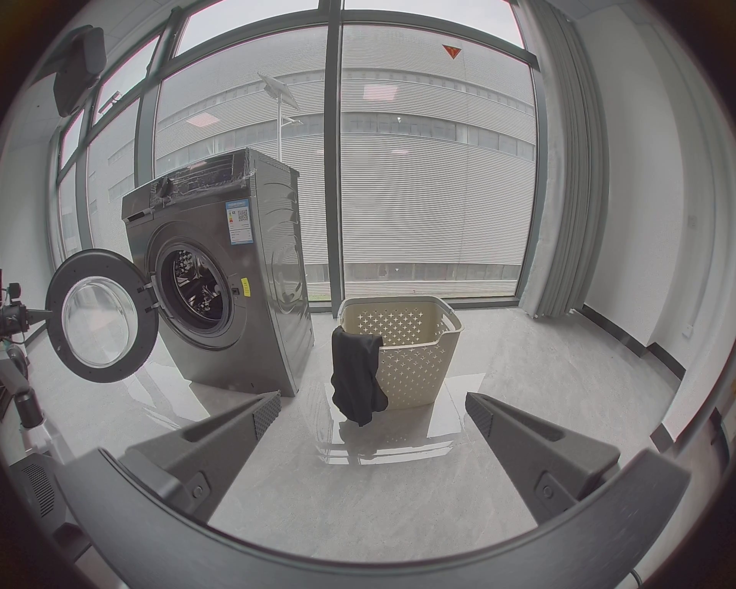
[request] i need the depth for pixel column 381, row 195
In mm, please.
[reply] Around 1130 millimetres.
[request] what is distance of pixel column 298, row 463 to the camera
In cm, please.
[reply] That's 47.4 centimetres.
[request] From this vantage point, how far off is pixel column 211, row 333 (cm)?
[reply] Estimated at 56.9 centimetres.
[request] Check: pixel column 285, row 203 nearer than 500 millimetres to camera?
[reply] no
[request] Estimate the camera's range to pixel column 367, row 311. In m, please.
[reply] Around 0.755 metres.
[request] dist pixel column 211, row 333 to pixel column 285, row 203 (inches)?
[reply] Somewhere around 20.4 inches.
